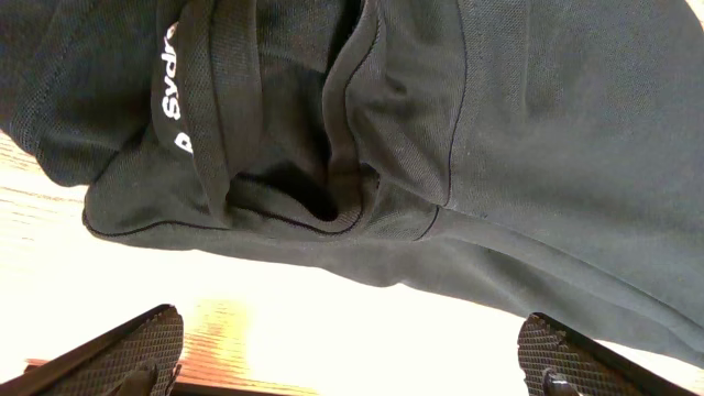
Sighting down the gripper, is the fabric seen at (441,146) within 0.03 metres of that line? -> No
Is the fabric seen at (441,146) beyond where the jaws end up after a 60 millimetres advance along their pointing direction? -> Yes
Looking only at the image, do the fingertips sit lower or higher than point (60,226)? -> Lower
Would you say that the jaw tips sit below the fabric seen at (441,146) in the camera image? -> Yes
